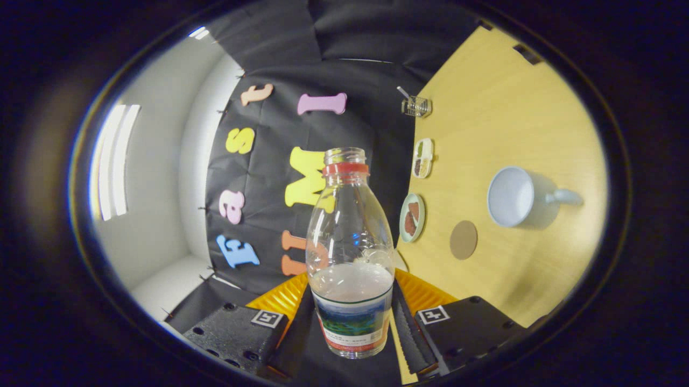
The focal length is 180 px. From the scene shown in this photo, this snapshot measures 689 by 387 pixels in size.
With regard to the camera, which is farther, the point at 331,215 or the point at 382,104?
the point at 382,104

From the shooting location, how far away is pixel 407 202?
635mm

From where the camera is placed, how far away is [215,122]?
3.129ft

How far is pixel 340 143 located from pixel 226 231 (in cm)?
101.2

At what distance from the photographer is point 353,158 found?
10.5 centimetres

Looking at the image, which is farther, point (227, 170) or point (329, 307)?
point (227, 170)

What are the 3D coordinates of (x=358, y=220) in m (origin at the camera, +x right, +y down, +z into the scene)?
(0.005, 0.013, 0.098)

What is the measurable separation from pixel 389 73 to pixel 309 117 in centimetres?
57.5

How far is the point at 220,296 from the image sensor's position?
2.493 feet

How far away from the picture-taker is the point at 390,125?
31.28 inches

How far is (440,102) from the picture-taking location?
1.466 feet

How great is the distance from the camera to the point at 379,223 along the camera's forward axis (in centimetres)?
10.2

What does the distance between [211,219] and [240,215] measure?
0.336 metres

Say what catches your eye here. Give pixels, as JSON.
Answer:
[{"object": "table", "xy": [511, 123]}]

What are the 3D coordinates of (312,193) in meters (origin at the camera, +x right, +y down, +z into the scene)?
(-0.189, -0.039, 0.893)

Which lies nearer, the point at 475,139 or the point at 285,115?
the point at 475,139

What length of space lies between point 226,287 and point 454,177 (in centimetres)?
144.5

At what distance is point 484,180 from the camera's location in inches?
10.35
